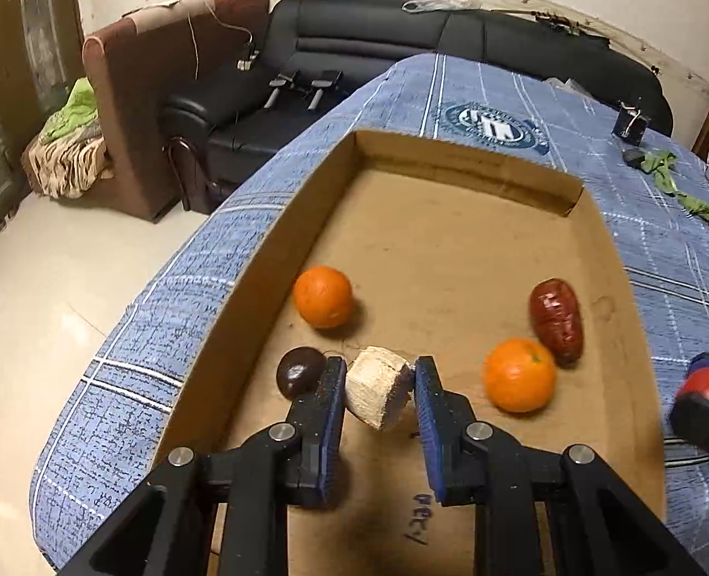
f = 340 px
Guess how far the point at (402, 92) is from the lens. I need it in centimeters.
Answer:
39.7
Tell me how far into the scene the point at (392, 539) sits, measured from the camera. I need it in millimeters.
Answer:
108
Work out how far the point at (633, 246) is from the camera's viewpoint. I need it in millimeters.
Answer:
231
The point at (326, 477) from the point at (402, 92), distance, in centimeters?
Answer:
45.4
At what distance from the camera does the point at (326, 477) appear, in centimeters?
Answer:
7.1
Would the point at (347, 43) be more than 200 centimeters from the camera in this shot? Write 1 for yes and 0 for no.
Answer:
0
